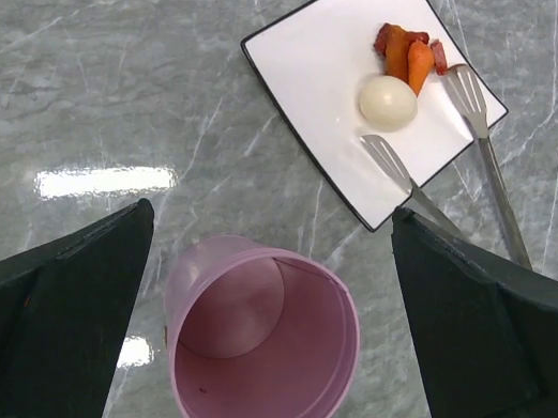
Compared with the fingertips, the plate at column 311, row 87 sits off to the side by 1.0 inches to the right.
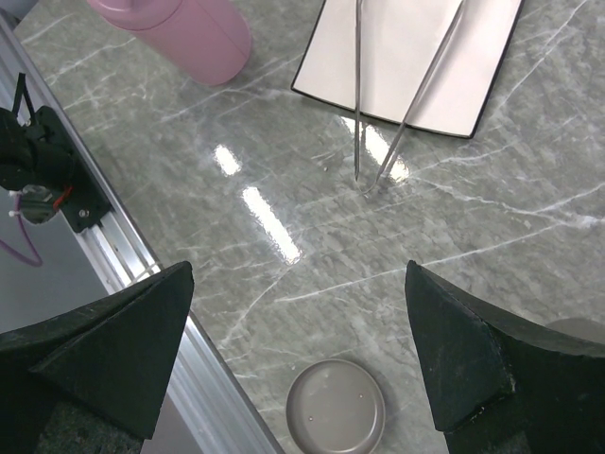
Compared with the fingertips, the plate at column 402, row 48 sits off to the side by 4.3 inches to the right.
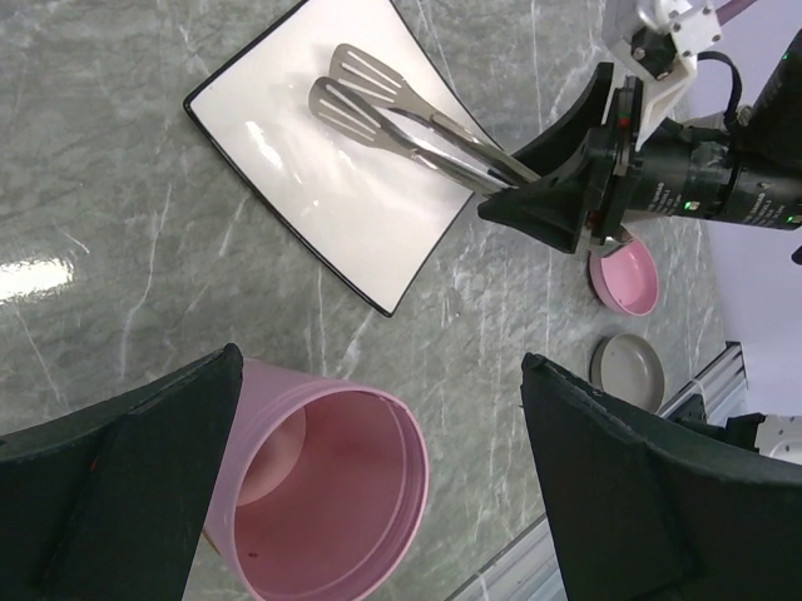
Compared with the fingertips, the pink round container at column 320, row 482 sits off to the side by 1.9 inches to the left.
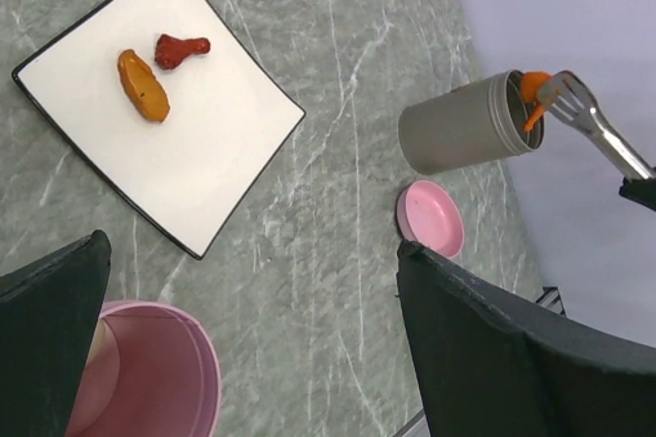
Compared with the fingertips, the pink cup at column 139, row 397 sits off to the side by 3.5 inches to the left.
